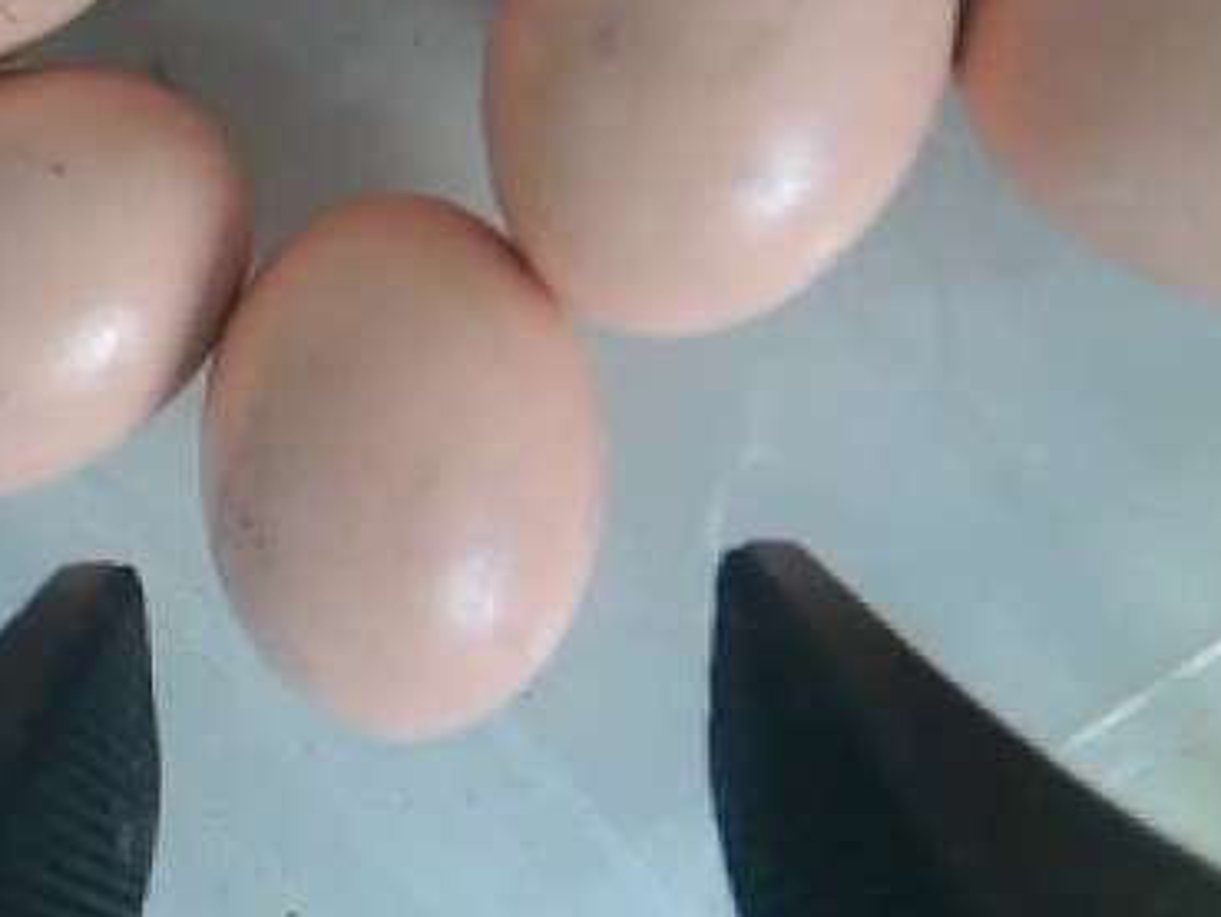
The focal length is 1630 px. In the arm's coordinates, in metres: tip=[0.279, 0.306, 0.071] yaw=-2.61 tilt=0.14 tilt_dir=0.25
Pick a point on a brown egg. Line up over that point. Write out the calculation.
Brown egg: at (402, 448)
Where the gripper would land: (478, 435)
Error right in the picture ≈ -0.007 m
Error up in the picture ≈ -0.002 m
Picture right, in the arm's axes = (cos(yaw), sin(yaw)) = (cos(-2.61), sin(-2.61)) = (-0.862, -0.507)
Picture up, in the arm's axes = (-sin(yaw), cos(yaw)) = (0.507, -0.862)
Move = error right × picture right + error up × picture up = -0.007 × (-0.862, -0.507) + (-0.002) × (0.507, -0.862) = (0.005, 0.005) m
New position = tip + move = (0.279, 0.306) + (0.005, 0.005) = (0.284, 0.311) m
Length of the move = √(0.005² + 0.005²) = 0.007 m
Lined up before moving (within 0.02 m)? 0.007 < 0.02, so yes
